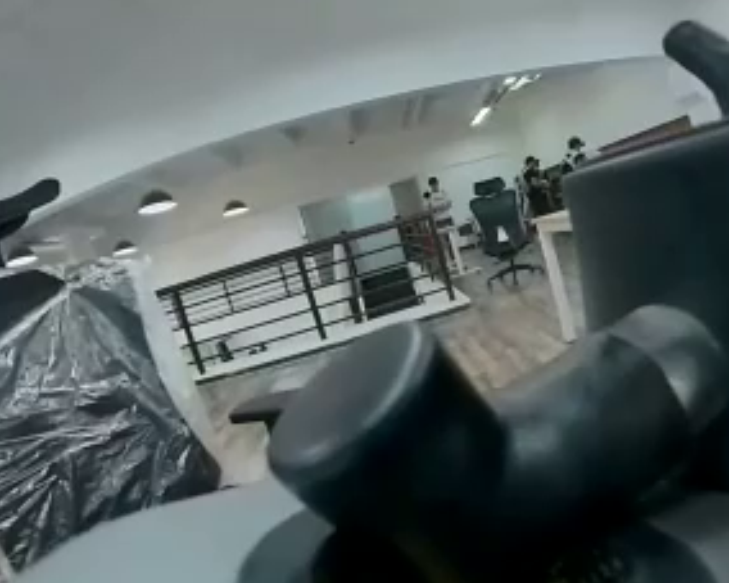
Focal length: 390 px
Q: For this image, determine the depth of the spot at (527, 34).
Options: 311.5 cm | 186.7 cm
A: 311.5 cm
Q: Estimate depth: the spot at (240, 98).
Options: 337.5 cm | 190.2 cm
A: 337.5 cm
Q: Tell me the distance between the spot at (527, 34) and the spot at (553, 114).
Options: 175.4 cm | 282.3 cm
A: 175.4 cm
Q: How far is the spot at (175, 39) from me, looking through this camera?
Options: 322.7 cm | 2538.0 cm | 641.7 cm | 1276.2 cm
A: 322.7 cm
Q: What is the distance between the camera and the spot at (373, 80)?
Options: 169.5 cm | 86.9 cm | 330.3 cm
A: 330.3 cm
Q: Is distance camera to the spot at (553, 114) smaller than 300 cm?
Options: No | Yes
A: No
